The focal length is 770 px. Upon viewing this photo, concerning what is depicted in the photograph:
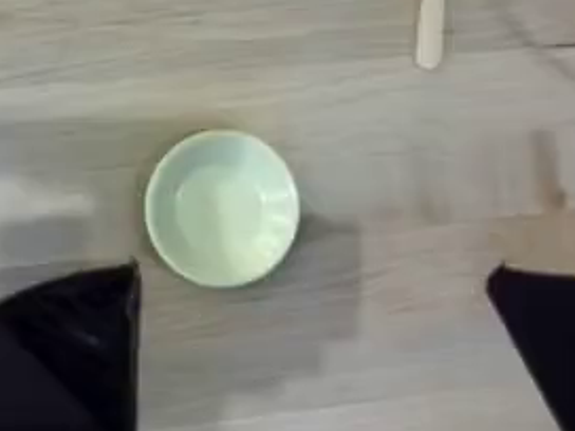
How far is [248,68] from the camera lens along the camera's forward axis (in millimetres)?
408

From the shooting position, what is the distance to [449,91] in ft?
1.447

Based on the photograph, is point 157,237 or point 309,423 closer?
point 157,237

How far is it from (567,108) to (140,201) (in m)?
0.243

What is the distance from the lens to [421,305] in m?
0.437

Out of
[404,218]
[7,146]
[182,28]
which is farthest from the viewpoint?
[404,218]

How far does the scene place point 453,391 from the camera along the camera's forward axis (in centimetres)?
44.2

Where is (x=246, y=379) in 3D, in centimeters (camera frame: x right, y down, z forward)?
(-2.2, 8.6, 40.7)

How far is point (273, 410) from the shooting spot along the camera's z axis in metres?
0.412

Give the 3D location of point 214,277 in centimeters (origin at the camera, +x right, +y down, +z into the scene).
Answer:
(-3.7, 3.2, 39.3)

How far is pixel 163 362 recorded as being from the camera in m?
0.394

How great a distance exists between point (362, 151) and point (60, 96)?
0.534 feet

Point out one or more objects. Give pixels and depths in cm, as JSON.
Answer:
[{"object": "yellow-green dish", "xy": [223, 208], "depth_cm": 39.9}]

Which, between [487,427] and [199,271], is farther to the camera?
[487,427]

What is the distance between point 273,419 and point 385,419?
0.062 meters

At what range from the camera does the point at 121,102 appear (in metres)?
0.387

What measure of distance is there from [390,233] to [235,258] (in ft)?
0.287

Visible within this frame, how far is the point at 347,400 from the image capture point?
0.424 m
